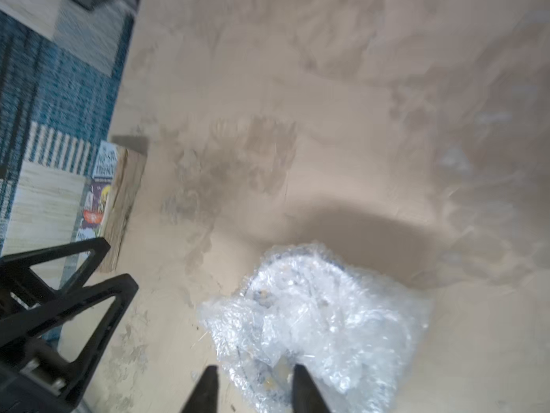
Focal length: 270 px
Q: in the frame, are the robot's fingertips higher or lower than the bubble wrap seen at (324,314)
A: lower
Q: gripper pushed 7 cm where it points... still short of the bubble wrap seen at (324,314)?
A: yes
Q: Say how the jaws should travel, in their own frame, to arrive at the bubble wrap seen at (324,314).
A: right by 50 mm; down by 50 mm; forward by 88 mm
